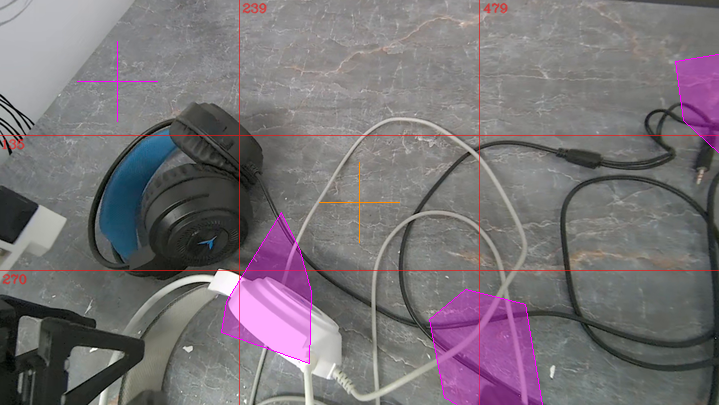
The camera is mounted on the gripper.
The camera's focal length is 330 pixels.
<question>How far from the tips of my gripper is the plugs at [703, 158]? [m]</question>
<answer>About 0.385 m.</answer>
